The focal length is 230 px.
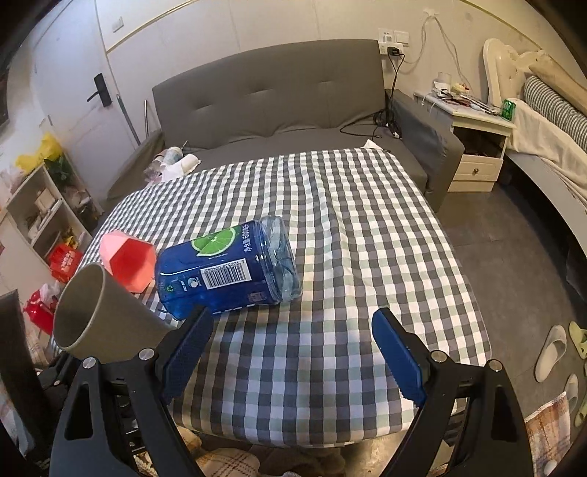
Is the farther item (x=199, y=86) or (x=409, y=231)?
(x=199, y=86)

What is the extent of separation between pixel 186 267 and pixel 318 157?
27.5cm

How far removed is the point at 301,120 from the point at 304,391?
1.048 m

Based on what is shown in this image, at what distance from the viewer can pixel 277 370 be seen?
0.152m

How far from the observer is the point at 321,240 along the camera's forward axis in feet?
0.755

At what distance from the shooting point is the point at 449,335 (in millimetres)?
142

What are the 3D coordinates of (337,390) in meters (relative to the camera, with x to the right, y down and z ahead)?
(0.032, 0.103, 0.136)

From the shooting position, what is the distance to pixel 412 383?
61 millimetres

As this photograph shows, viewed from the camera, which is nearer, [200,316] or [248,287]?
[200,316]

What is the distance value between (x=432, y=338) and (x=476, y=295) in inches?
29.24

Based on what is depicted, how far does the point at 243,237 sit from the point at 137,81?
4.630 feet

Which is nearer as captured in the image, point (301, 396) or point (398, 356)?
point (398, 356)

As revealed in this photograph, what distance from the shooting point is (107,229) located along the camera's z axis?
0.336 metres

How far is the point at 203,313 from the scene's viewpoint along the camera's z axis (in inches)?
3.95

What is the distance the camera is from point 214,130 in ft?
3.161

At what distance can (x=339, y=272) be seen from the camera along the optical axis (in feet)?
0.650

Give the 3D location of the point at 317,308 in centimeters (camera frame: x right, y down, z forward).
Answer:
(2.0, 5.2, 18.2)

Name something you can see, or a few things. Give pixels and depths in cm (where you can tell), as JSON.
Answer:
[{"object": "blue clear bottle", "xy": [228, 268]}, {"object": "grey sofa", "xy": [279, 106], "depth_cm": 89.4}, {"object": "nightstand", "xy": [477, 147]}, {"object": "grey cup", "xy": [99, 312]}]
